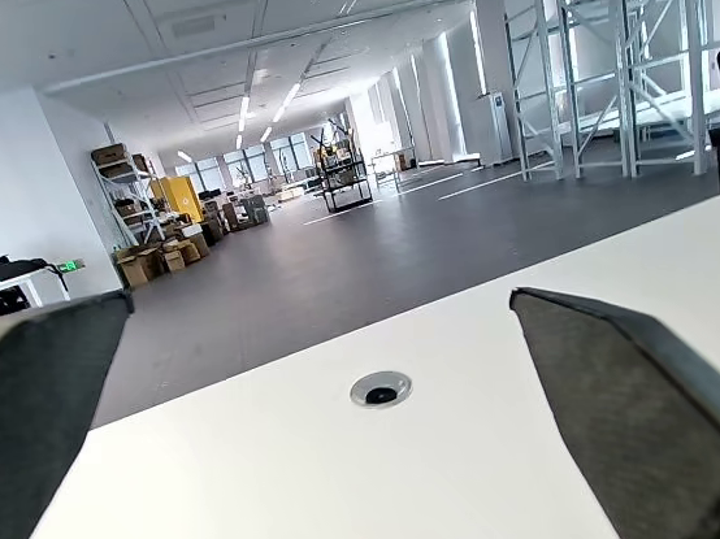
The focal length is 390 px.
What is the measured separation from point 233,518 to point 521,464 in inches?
8.34

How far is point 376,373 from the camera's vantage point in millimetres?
438

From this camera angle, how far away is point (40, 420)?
5.9 cm

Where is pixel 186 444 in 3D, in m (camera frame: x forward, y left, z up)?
(0.398, 0.182, -0.184)

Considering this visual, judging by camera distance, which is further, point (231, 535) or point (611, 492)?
point (231, 535)

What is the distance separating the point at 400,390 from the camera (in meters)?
0.391

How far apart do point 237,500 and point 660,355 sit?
0.328m

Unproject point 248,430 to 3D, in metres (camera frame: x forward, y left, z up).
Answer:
(0.393, 0.115, -0.166)

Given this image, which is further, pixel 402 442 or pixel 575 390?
pixel 402 442

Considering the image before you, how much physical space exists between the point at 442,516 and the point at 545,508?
60mm

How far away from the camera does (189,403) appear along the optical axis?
49.5cm

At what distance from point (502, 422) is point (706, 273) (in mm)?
353

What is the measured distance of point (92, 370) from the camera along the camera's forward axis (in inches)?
3.00

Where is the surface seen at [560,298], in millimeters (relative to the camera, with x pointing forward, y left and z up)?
(76, -38, -6)

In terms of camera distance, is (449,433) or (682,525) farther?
(449,433)

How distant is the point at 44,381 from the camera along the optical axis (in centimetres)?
6.1

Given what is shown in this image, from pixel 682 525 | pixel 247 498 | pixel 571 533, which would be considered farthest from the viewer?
pixel 247 498

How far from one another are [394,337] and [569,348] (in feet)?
1.493

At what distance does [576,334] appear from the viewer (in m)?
0.069

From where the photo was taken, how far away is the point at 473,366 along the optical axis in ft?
1.314

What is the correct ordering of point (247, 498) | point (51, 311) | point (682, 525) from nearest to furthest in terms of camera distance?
point (682, 525) → point (51, 311) → point (247, 498)

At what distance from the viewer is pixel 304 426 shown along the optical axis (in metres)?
0.372
